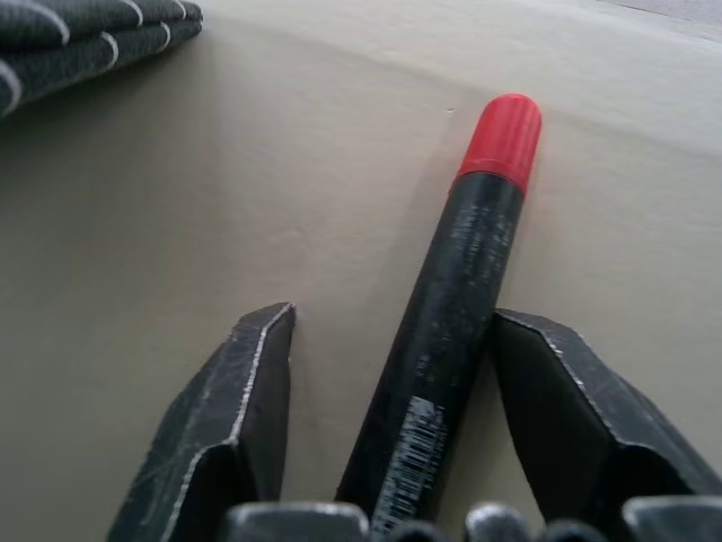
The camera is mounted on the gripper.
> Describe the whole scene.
A black marker with a red end lies on a plain, pale surface between two dark gripper fingers with worn edges. A barcode is printed on the marker near the bottom of the view. In the top left corner is part of a folded dark grey cloth with light curved lines on it.
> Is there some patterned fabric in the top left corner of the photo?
Yes, there is.
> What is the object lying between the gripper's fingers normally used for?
Writing or drawing
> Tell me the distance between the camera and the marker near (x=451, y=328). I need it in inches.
About 3.3 inches from the camera.
